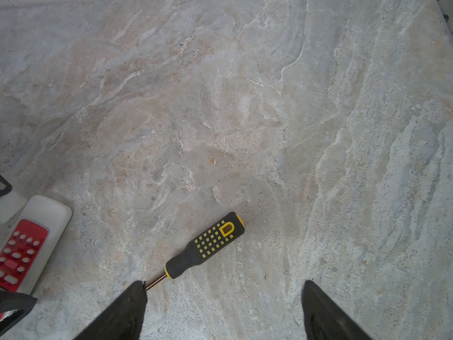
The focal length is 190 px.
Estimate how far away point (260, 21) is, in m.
0.307
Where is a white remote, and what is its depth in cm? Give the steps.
Position in the image: (14, 272)
Endpoints: (8, 237), (48, 259)
Size in pixels = √((48 − 8)² + (259 − 237)²) = 46 px
Real size ≈ 5.4 cm
Depth = focal length × real size / size in pixels = 190 × 5.4 / 46 = 22.3 cm
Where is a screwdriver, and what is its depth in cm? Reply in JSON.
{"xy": [212, 240], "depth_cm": 19.8}
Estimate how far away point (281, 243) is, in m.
0.217
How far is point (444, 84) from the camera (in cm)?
25.5
